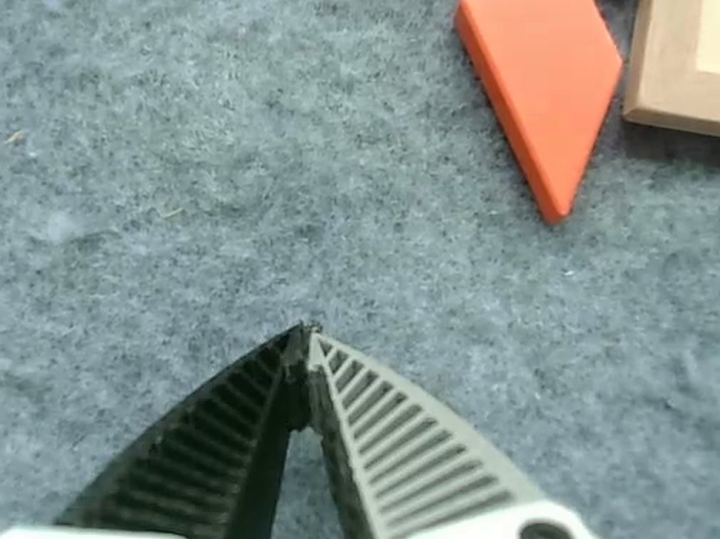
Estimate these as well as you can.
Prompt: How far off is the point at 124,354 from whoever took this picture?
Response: 136 mm from the camera.

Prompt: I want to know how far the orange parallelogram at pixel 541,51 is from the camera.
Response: 127 mm.

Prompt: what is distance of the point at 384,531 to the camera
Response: 79 mm from the camera.

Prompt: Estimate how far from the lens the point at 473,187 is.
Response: Its depth is about 135 mm.

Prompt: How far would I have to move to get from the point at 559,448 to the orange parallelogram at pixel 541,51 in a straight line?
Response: About 78 mm apart.

